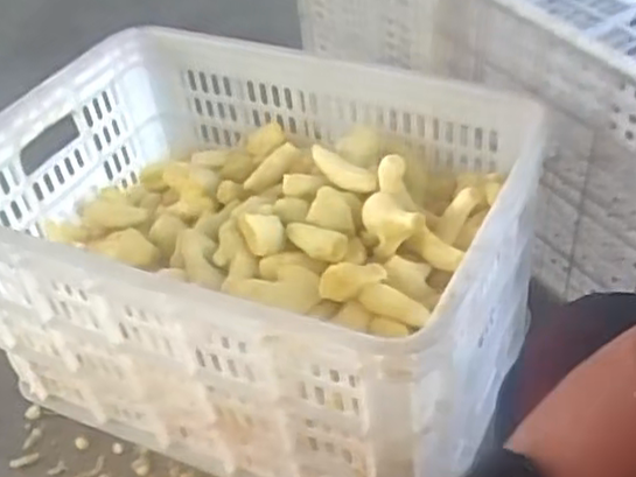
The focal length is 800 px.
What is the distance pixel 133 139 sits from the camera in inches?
39.45

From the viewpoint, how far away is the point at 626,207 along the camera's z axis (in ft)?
2.486

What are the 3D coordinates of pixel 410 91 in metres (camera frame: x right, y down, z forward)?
(0.097, -0.153, 0.830)

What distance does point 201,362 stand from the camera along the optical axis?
690 millimetres

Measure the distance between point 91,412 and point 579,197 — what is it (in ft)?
1.860

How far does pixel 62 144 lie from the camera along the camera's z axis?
91.3 centimetres

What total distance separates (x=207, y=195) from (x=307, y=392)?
32.4 cm

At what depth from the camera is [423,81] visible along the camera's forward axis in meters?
0.813

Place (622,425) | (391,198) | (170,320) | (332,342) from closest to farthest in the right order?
(622,425) → (332,342) → (170,320) → (391,198)

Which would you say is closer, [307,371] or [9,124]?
[307,371]

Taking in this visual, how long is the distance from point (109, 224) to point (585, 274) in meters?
0.540

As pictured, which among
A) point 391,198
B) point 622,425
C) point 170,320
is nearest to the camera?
point 622,425

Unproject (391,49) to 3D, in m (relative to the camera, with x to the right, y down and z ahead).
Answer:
(0.094, -0.238, 1.003)

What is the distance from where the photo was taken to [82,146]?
3.062 ft

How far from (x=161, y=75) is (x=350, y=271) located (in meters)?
0.398

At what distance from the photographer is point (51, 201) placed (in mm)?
907

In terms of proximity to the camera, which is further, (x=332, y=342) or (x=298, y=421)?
(x=298, y=421)

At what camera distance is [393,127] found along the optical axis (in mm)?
899

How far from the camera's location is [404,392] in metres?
0.579

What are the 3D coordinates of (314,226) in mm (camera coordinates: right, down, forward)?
(-2, -11, 779)

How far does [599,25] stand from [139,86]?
0.535 metres

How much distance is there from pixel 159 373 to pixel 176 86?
0.388 m

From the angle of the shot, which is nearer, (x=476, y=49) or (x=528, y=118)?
(x=528, y=118)
